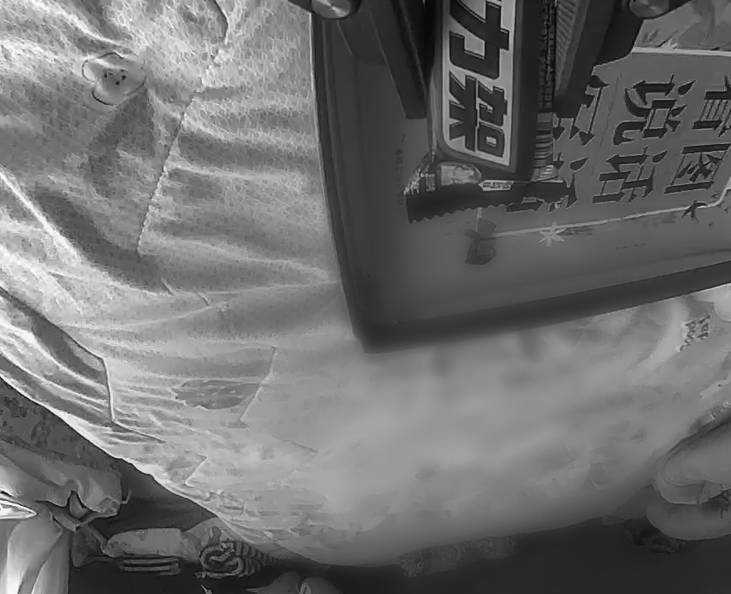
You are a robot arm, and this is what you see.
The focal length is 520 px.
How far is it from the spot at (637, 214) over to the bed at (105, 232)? 0.294 metres
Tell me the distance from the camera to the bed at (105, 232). 0.234 metres
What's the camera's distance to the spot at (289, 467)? 0.594 metres
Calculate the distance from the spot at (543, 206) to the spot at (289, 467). 0.463 metres
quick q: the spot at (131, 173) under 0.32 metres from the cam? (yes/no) yes
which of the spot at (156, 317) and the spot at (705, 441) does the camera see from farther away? the spot at (705, 441)
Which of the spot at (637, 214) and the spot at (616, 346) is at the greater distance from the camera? the spot at (616, 346)
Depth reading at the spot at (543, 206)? 0.254 metres
